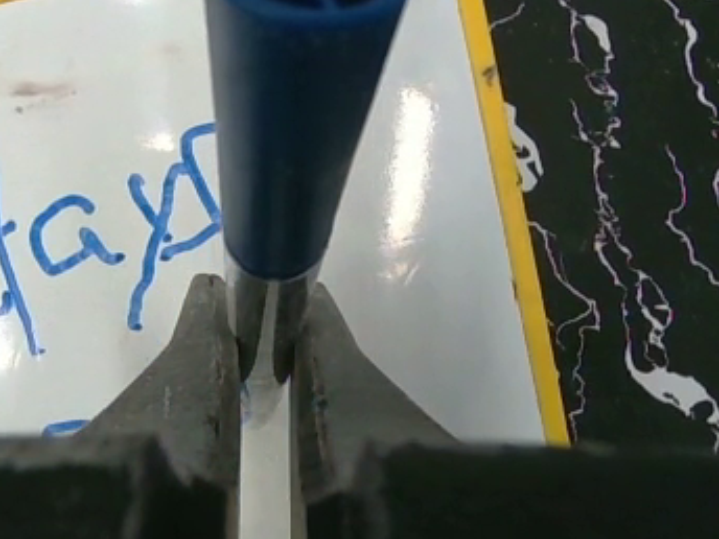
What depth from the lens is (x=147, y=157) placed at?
0.631 feet

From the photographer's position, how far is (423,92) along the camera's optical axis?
19.7 cm

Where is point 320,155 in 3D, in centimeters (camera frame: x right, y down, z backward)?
(-0.3, -0.9, -6.1)

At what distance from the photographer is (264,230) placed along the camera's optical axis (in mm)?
74

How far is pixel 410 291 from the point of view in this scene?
208mm

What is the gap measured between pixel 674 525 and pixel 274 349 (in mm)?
84

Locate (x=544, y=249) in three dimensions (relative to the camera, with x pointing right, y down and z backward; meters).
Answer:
(0.080, -0.009, -0.368)

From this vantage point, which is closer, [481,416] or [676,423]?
[481,416]

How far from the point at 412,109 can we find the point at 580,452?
6.64 inches

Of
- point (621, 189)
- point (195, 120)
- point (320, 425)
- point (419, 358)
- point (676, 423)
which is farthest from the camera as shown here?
point (621, 189)

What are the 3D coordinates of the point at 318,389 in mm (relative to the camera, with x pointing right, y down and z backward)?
(-5, 14, -96)

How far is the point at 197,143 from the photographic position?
193mm

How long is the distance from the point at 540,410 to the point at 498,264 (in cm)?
4.1

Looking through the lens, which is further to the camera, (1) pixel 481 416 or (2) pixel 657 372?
(2) pixel 657 372

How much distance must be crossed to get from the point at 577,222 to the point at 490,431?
0.580 feet

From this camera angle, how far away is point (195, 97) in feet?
0.625

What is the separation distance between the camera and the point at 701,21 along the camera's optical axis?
422 millimetres

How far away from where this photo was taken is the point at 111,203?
0.193 m

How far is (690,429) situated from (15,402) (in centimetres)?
24.9

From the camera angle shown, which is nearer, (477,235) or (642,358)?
(477,235)

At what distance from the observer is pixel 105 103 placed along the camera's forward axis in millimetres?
188

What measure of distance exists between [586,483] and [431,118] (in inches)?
6.72

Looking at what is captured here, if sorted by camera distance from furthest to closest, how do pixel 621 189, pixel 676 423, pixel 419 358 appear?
pixel 621 189, pixel 676 423, pixel 419 358
